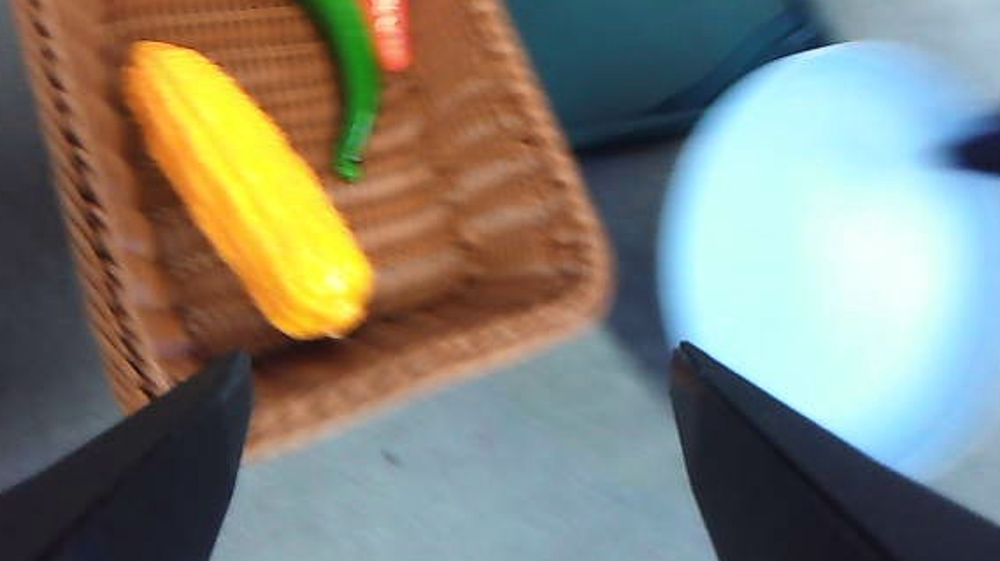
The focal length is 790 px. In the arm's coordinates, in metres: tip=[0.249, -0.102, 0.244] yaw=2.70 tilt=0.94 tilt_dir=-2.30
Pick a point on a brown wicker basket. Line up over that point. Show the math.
Brown wicker basket: at (513, 197)
Going straight down, the gripper lands at: (257, 532)
Offset right in the picture ≈ 0.090 m
Offset up in the picture ≈ 0.135 m
Picture right, in the arm's axes = (cos(yaw), sin(yaw)) = (cos(2.70), sin(2.70)) = (-0.904, 0.427)
Picture up, in the arm's axes = (-sin(yaw), cos(yaw)) = (-0.427, -0.904)
Move = offset right × picture right + offset up × picture up = 0.090 × (-0.904, 0.427) + 0.135 × (-0.427, -0.904) = (-0.139, -0.084) m
Goal = tip + move = (0.249, -0.102) + (-0.139, -0.084) = (0.110, -0.186) m
Length of the move = √((-0.139)² + (-0.084)²) = 0.162 m
Lined up to begin with (within 0.02 m)? 0.162 ≥ 0.02, so no
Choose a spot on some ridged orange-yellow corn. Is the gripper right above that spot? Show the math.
Ridged orange-yellow corn: at (250, 190)
Going straight down, the gripper lands at: (257, 532)
Offset right in the picture ≈ -0.026 m
Offset up in the picture ≈ 0.107 m
Picture right, in the arm's axes = (cos(yaw), sin(yaw)) = (cos(2.70), sin(2.70)) = (-0.904, 0.427)
Picture up, in the arm's axes = (-sin(yaw), cos(yaw)) = (-0.427, -0.904)
Move = offset right × picture right + offset up × picture up = -0.026 × (-0.904, 0.427) + 0.107 × (-0.427, -0.904) = (-0.022, -0.108) m
Goal = tip + move = (0.249, -0.102) + (-0.022, -0.108) = (0.227, -0.210) m
Length of the move = √((-0.022)² + (-0.108)²) = 0.110 m
Lined up (within 0.02 m)? 0.110 ≥ 0.02, so no
